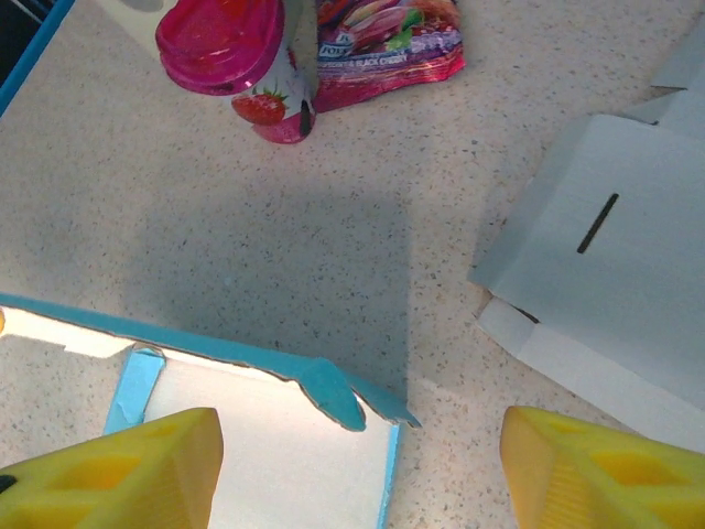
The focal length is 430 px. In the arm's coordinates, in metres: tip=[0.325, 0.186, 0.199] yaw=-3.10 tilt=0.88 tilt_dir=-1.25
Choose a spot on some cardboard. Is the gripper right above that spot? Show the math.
Cardboard: at (598, 250)
Where the gripper would land: (457, 433)
Error right in the picture: about 0.089 m
Error up in the picture: about 0.094 m
Picture right, in the arm's axes = (cos(yaw), sin(yaw)) = (cos(-3.10), sin(-3.10)) = (-0.999, -0.042)
Picture up, in the arm's axes = (-sin(yaw), cos(yaw)) = (0.042, -0.999)
Move = error right * picture right + error up * picture up = 0.089 * (-0.999, -0.042) + 0.094 * (0.042, -0.999) = (-0.085, -0.098) m
Target = tip + move = (0.325, 0.186) + (-0.085, -0.098) = (0.240, 0.088) m
Length of the move = sqrt((-0.085)^2 + (-0.098)^2) = 0.130 m
Lined up (within 0.02 m)? 0.130 >= 0.02, so no
